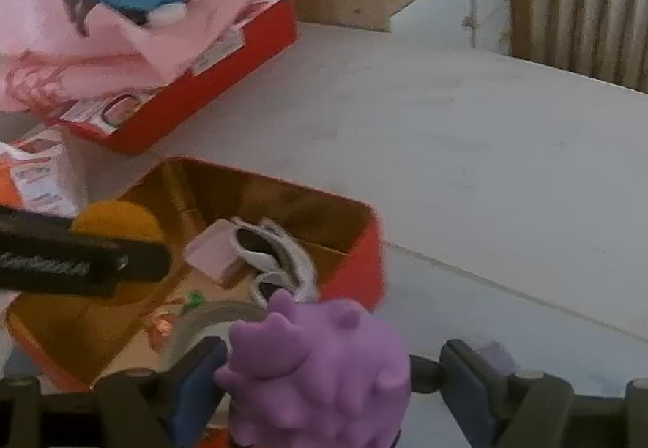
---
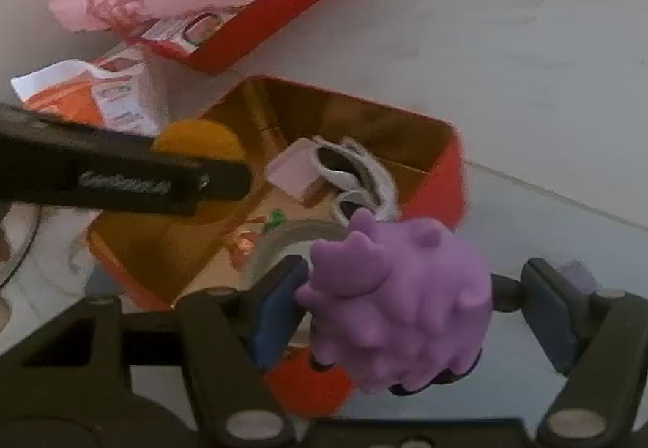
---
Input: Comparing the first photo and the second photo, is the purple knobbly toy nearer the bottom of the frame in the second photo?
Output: no
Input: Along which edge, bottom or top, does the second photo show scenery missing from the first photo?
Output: bottom
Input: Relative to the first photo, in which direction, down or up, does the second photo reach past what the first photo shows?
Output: down
